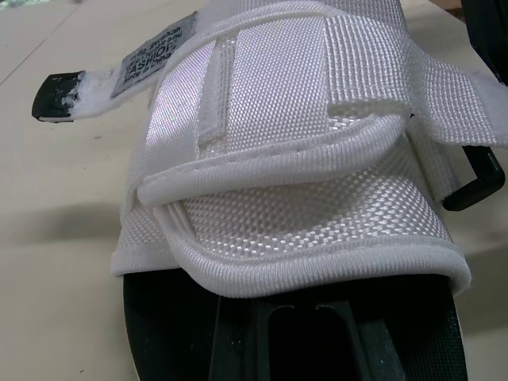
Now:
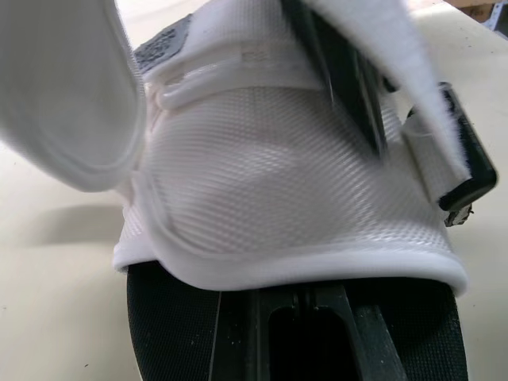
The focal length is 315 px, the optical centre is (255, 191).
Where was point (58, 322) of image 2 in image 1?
[56, 326]
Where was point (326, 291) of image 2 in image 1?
[334, 291]
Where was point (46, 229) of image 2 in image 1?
[41, 231]
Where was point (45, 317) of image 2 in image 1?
[43, 320]
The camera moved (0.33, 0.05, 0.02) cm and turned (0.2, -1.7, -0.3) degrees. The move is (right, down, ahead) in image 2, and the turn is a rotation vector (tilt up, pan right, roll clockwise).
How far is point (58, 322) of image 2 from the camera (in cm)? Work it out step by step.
Match in image 1: (56, 326)
Lens distortion: small
Without the rotation = (56, 326) rotated by (-0.2, 1.7, 0.3) degrees = (68, 324)
Disparity in x = 68 - 58 = 10 px
Pixels from centre = 68 - 255 = -187 px
Depth = (focal length × move right - pixels from centre × move ahead) / disparity = (315 × 0.33 - (-187) × 0.02) / 10 = (103.95 - (-3.74)) / 10 = 107.69 / 10 = 10.8 cm
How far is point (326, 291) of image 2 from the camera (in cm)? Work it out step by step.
Match in image 1: (334, 291)
Lens distortion: small
Without the rotation = (334, 291) rotated by (-0.2, 1.7, 0.3) degrees = (344, 293)
Disparity in x = 344 - 326 = 18 px
Pixels from centre = 344 - 255 = 89 px
Depth = (focal length × move right - pixels from centre × move ahead) / disparity = (315 × 0.33 - 89 × 0.02) / 18 = (103.95 - 1.78) / 18 = 102.17 / 18 = 5.7 cm
